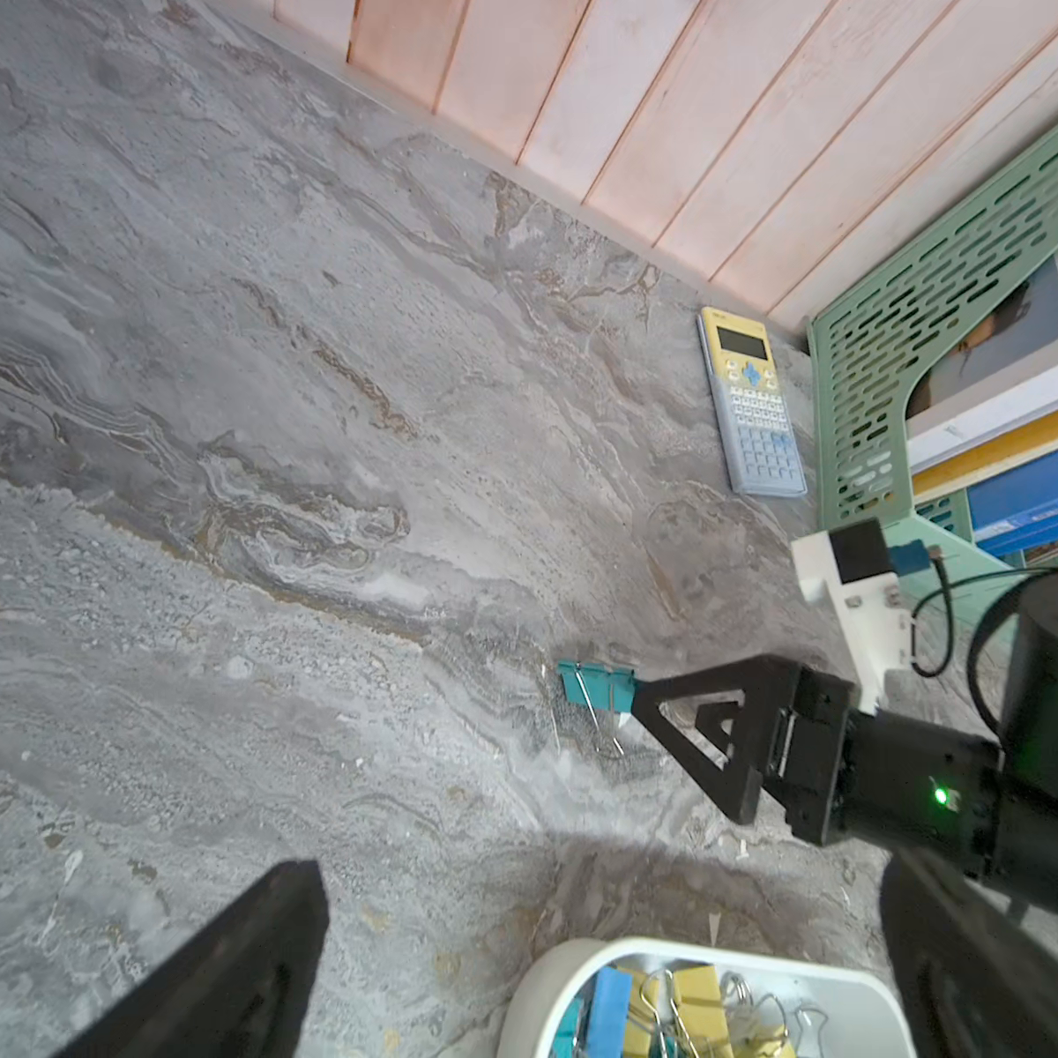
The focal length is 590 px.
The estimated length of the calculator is 0.16 metres.
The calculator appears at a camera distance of 0.49 metres.
